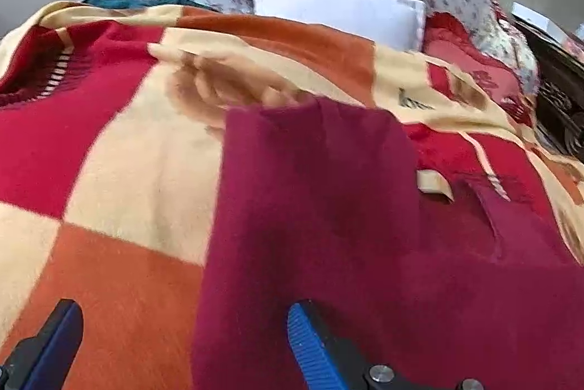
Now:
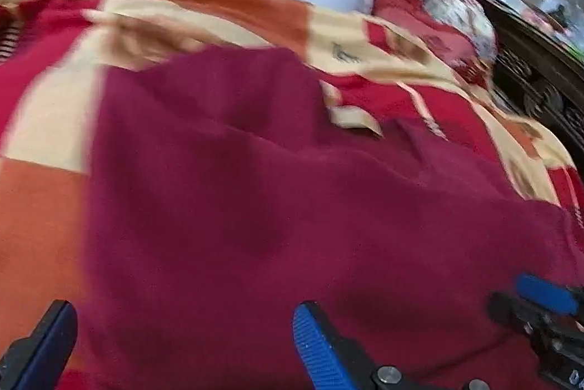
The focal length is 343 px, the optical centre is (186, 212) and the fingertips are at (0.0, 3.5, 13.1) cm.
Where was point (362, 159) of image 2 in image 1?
[439, 234]
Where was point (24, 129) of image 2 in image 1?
[86, 187]
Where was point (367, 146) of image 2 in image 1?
[442, 215]
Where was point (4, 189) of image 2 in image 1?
[66, 261]
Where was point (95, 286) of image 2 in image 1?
[170, 378]
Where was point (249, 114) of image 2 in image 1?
[347, 191]
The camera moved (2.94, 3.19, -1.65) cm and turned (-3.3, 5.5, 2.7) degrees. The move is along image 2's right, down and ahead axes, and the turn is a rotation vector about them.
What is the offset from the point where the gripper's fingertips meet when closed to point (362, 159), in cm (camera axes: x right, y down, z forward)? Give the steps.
Same point in image 1: (439, 234)
Lens distortion: too large to triangulate
Depth: about 16.5 cm
Right of the camera: about 9.5 cm
Down from the camera: about -2.9 cm
From the fingertips = (right, down, depth) - fingertips = (9.5, -2.9, 16.5) - (0.0, 3.5, 13.1) = (9.5, -6.4, 3.4) cm
Would the fingertips close on that exact spot? no
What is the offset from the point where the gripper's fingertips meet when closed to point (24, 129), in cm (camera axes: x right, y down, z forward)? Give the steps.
Same point in image 1: (86, 187)
Lens distortion: too large to triangulate
Depth: about 19.7 cm
Right of the camera: about -10.4 cm
Down from the camera: about -5.3 cm
From the fingertips = (right, down, depth) - fingertips = (-10.4, -5.3, 19.7) - (0.0, 3.5, 13.1) = (-10.4, -8.8, 6.6) cm
Would the fingertips close on that exact spot? no
